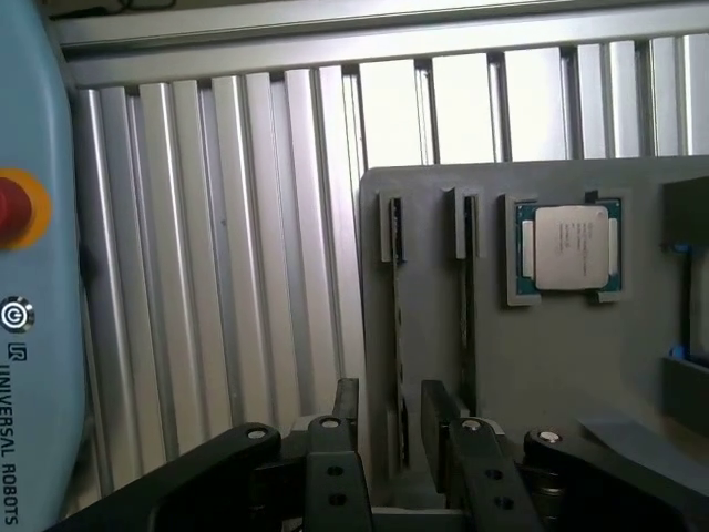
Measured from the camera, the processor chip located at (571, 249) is 0.22 m away.
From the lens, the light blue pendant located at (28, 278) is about 0.20 m away.
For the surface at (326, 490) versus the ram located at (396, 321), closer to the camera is the surface at (326, 490).
